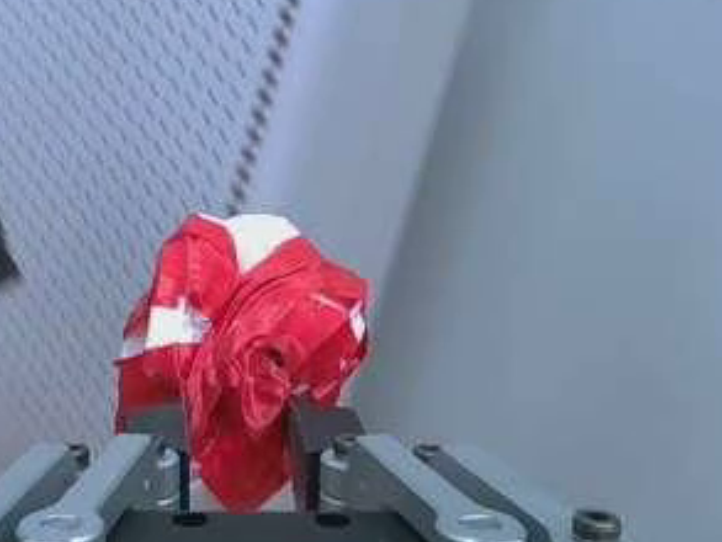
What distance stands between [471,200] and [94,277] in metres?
0.559

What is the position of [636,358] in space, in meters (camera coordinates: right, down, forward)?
(0.289, 0.092, 1.108)

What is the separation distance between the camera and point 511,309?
116.2 cm

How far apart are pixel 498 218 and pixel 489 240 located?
0.094 ft

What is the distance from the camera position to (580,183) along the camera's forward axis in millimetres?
1118

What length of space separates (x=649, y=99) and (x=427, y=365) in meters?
0.395

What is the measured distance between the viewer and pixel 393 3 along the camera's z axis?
2.397 ft

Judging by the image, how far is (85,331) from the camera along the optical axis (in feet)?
2.432

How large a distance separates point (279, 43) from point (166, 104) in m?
0.100

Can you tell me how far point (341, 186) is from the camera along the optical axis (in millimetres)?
766

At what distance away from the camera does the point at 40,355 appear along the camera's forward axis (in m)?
0.762

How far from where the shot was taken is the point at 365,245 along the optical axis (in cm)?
86.7

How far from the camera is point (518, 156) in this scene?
1.143 metres

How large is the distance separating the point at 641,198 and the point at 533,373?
230 mm

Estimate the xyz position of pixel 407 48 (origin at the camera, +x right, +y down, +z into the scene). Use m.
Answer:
(0.037, -0.182, 0.793)

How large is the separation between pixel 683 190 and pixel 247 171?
571mm

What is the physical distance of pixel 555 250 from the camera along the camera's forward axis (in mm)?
1134

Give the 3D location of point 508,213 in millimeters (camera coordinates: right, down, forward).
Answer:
(165, -68, 1155)
